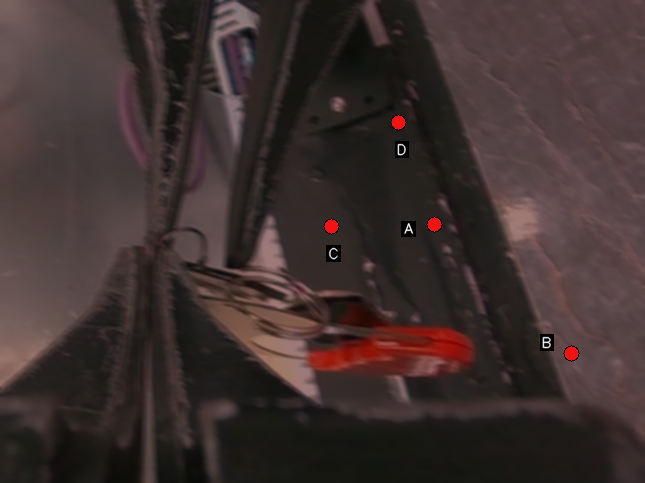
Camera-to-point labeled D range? 0.530 meters
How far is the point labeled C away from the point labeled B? 0.161 meters
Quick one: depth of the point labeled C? 0.522 meters
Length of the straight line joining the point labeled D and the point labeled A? 0.076 meters
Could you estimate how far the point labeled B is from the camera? 0.475 meters
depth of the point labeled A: 0.508 meters
